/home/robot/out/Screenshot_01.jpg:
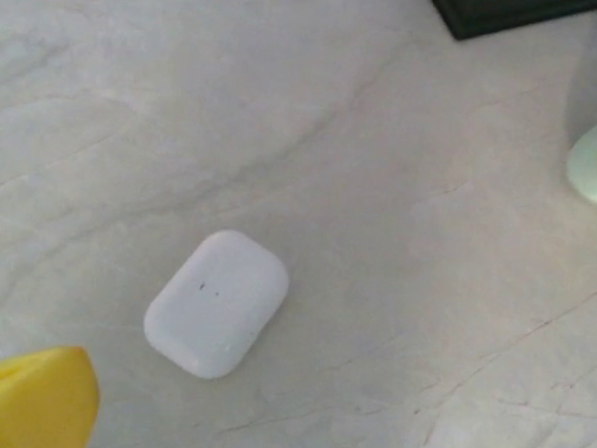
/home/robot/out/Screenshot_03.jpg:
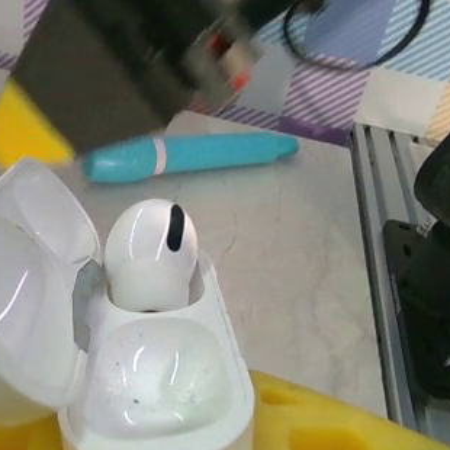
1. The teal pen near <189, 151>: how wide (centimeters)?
About 3.3 centimetres.
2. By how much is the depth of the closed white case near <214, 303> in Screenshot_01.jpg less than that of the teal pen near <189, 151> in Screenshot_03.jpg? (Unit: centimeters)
31.0 centimetres.
